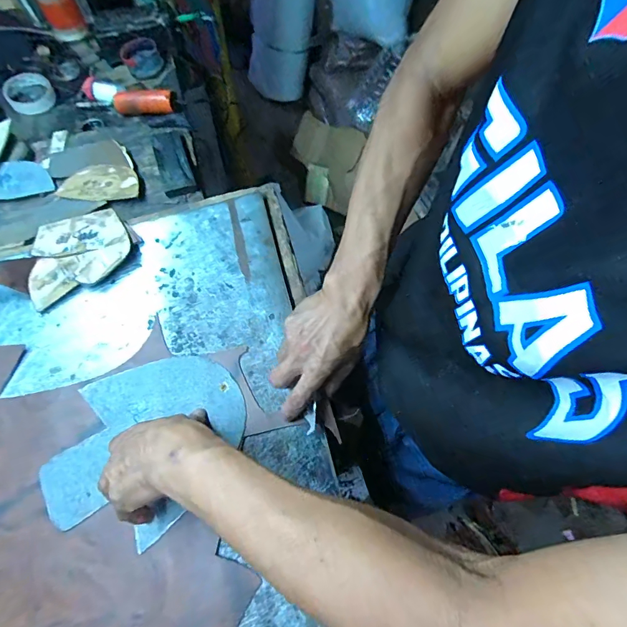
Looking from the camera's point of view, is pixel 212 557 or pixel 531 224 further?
pixel 212 557

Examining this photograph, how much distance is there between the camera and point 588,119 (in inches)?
7.04

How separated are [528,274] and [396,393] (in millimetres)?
240

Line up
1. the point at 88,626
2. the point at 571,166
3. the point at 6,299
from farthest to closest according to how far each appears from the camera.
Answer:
the point at 6,299, the point at 88,626, the point at 571,166

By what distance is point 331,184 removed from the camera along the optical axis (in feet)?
5.56

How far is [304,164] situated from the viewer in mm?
1642

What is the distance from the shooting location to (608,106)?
6.65 inches

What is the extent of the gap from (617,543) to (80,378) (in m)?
0.52

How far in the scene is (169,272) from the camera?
1.761 ft

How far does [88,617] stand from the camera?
0.37 m

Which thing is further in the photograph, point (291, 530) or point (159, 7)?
point (159, 7)

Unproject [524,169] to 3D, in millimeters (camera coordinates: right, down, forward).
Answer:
(117, -80, 215)

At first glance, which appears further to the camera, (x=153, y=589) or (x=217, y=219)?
(x=217, y=219)

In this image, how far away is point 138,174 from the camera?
2.154 ft

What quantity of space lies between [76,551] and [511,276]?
47.1 cm

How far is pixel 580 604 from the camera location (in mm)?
139

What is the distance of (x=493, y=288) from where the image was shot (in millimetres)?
243

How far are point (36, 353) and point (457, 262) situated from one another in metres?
0.51

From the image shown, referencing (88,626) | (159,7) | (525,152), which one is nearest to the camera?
(525,152)

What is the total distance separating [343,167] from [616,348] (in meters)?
1.63

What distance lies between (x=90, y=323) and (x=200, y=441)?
0.31 metres

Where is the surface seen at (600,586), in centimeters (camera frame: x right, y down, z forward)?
(10.3, 9.8, 14.0)

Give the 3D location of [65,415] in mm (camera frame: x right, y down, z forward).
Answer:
(-290, 119, 454)
